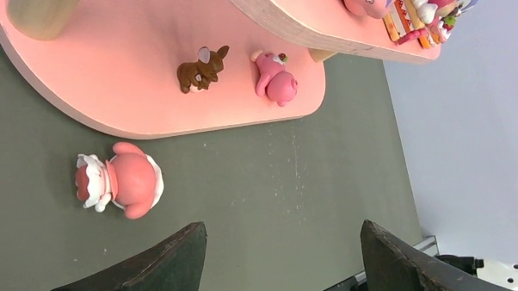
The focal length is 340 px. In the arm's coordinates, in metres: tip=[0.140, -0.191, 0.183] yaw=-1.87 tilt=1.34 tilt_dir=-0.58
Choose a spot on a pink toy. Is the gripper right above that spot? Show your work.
Pink toy: at (126, 181)
Going straight down, the gripper lands at: (115, 261)
Offset right in the image ≈ -0.015 m (measured in the arm's xy plane; from this camera angle, the point appears right of the landing spot)
Offset up in the image ≈ 0.054 m
Image right, in the arm's axes = (cos(yaw), sin(yaw)) = (cos(-1.87), sin(-1.87)) = (-0.295, -0.956)
Image up, in the arm's axes = (-sin(yaw), cos(yaw)) = (0.956, -0.295)
Move = offset right × image right + offset up × image up = -0.015 × (-0.295, -0.956) + 0.054 × (0.956, -0.295) = (0.056, -0.002) m
Goal = tip + move = (0.140, -0.191) + (0.056, -0.002) = (0.196, -0.193) m
Length of the move = √(0.056² + (-0.002)²) = 0.056 m
Lined up (within 0.02 m)? 0.056 ≥ 0.02, so no
